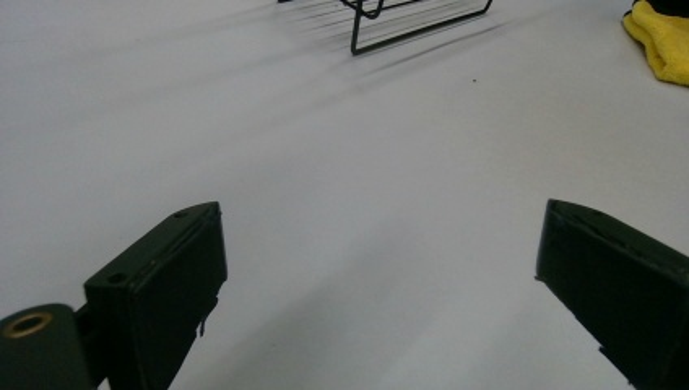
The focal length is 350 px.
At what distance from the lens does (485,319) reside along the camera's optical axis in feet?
0.506

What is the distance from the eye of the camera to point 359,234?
17.4cm

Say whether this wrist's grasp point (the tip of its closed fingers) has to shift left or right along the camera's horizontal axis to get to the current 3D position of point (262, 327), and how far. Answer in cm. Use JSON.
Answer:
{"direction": "left", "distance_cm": 4.2}

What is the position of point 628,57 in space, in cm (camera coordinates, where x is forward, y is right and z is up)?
(35.7, 28.9, 14.1)

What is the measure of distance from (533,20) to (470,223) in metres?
0.320

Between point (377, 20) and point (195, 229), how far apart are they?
0.311m

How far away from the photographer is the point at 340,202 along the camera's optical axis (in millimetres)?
185

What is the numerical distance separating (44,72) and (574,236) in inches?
11.43

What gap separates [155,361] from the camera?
0.067 meters

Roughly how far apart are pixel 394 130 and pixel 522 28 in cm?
24.8

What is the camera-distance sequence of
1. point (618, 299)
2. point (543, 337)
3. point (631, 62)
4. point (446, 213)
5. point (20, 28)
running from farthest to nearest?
point (631, 62), point (20, 28), point (446, 213), point (543, 337), point (618, 299)

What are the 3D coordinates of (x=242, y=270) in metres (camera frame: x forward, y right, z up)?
(0.153, -0.044, -0.033)

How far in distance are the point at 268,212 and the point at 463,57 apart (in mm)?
232

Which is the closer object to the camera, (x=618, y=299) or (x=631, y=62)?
(x=618, y=299)

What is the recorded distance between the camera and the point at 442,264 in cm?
17.0

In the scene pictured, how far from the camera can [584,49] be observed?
0.354m

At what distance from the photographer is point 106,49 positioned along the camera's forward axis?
242mm

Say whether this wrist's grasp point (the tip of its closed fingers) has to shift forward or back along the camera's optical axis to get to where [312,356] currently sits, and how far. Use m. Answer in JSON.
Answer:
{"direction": "forward", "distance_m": 0.021}

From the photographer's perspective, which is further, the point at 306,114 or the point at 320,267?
the point at 306,114

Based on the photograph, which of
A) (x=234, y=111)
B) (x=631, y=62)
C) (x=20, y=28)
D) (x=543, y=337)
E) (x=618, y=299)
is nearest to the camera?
(x=618, y=299)

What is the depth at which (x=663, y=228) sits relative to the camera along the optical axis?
0.675 feet

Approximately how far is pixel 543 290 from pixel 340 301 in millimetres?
98

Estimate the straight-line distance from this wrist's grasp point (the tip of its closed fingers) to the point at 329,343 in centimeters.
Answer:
5.9

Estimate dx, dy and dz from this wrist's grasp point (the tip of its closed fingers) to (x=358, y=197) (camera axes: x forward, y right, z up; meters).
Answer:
(0.076, -0.002, 0.006)

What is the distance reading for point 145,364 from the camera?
65 millimetres

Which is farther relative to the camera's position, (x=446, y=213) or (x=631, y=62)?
(x=631, y=62)

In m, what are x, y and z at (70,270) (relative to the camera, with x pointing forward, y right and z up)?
(0.143, -0.112, -0.031)
